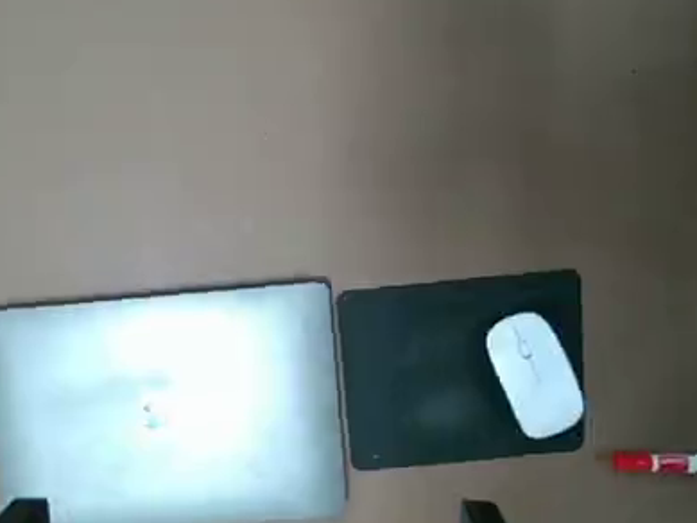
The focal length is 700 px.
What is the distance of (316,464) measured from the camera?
60.3 cm

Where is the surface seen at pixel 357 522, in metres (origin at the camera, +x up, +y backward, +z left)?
(-0.236, -0.622, -0.008)

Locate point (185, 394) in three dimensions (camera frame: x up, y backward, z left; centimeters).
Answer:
(-11.5, -58.5, 14.0)

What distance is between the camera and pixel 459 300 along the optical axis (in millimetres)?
598

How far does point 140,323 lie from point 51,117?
18.4 cm

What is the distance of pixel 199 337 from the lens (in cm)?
57.9

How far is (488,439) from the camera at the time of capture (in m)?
0.617

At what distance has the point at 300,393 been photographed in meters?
0.593

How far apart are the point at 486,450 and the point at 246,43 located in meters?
0.402

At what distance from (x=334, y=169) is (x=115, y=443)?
0.301 metres

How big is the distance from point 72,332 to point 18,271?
6.9 cm

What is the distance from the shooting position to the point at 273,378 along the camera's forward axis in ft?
1.933

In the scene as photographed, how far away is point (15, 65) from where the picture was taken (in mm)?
547

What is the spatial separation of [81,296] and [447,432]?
1.108 ft

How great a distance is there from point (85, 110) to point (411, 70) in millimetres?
267

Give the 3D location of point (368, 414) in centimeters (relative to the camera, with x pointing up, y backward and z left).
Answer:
(-13.4, -60.6, -1.6)

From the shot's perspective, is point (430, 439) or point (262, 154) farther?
point (430, 439)

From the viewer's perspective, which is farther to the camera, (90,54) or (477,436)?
(477,436)

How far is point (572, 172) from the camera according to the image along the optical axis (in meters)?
0.593

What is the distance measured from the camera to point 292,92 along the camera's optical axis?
22.30 inches
